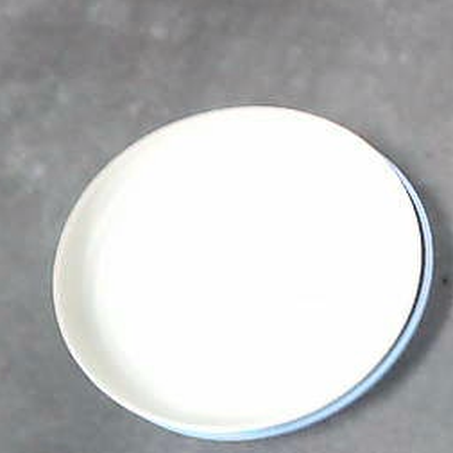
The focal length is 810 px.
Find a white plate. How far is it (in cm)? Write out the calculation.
Pixel: (242, 265)
Opposite edges: (115, 398), (368, 145)
Size in pixels = √((368 − 115)² + (398 − 145)²) = 358 px
Real size ≈ 19.9 cm
Depth = focal length × real size ÷ size in pixels = 810 × 19.9 ÷ 358 = 45.0 cm
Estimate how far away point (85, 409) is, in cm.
45.7
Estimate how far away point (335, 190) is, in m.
0.47
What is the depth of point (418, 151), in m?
0.48
